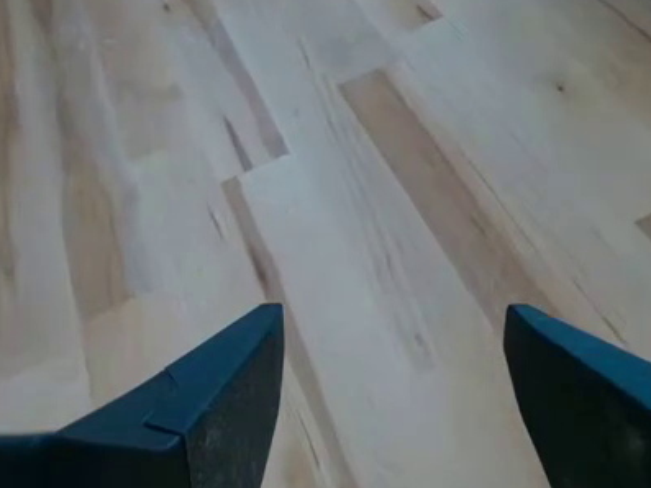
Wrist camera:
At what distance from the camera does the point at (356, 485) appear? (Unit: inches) 8.4 in.
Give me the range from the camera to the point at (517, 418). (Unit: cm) 21.5 cm.
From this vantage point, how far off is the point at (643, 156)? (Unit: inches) 10.5 in.
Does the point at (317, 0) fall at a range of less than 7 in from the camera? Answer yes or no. No.
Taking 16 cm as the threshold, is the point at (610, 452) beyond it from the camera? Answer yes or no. No.
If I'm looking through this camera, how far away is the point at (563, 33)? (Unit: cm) 31.7 cm.
